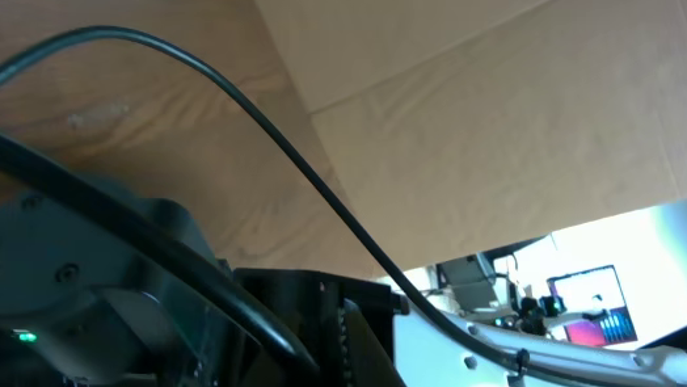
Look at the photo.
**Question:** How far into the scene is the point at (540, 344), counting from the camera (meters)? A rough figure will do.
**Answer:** 0.22 m

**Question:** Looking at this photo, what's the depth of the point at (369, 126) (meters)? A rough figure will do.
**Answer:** 0.89 m

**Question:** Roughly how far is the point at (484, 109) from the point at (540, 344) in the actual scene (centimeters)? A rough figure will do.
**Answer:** 66 cm

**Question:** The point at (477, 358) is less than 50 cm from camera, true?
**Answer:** Yes

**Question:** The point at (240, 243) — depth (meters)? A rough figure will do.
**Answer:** 0.60 m

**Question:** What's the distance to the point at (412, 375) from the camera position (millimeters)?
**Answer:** 185 mm

